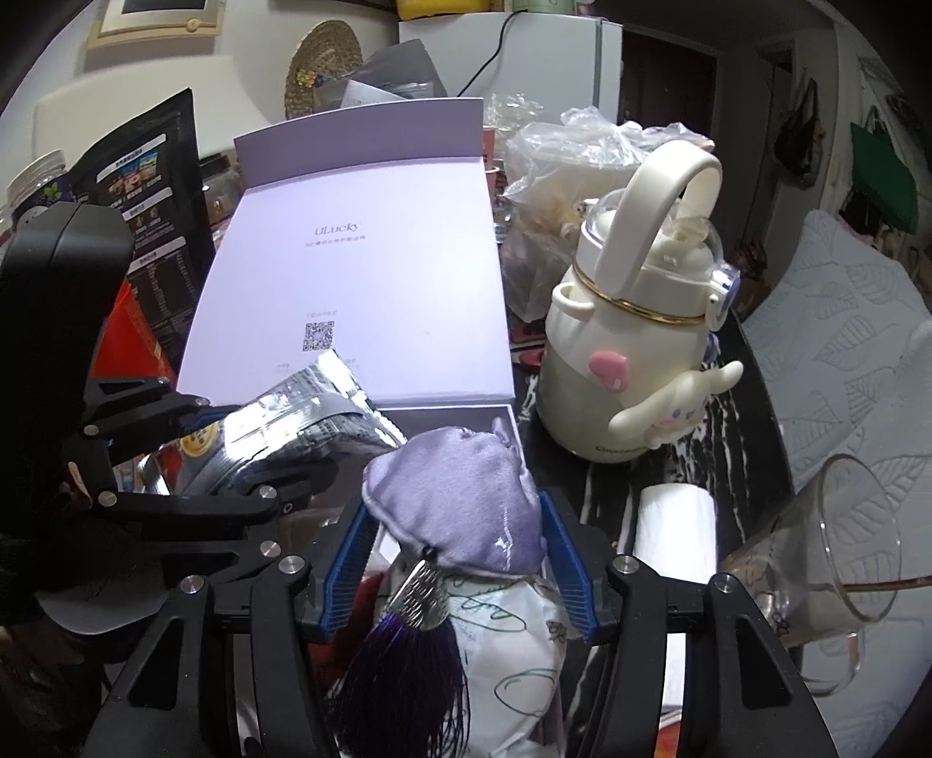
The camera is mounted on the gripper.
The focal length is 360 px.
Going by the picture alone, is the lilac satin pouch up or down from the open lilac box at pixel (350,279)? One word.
Down.

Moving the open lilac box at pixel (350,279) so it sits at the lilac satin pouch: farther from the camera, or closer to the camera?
Closer.

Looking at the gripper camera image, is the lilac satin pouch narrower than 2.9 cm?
No.

